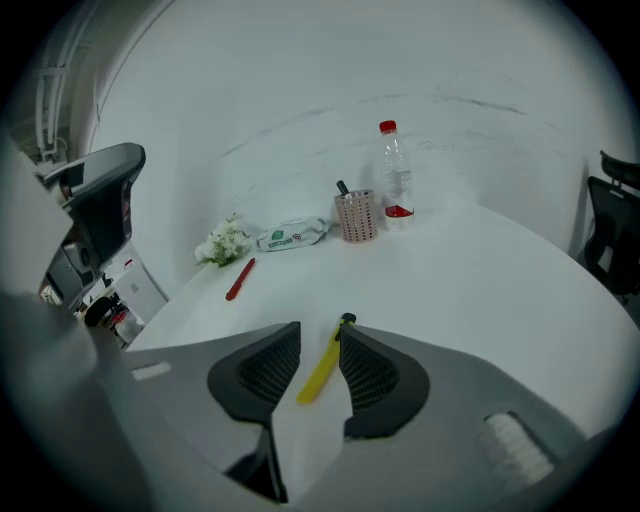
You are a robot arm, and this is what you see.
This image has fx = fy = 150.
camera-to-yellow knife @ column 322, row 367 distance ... 0.113 metres.
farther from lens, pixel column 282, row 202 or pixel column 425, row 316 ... Pixel column 282, row 202.
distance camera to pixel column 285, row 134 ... 0.325 metres.
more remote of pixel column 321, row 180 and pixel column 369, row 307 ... Pixel column 321, row 180.
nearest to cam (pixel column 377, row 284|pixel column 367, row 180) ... Pixel column 377, row 284.
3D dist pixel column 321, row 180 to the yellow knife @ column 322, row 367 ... 0.390 metres.
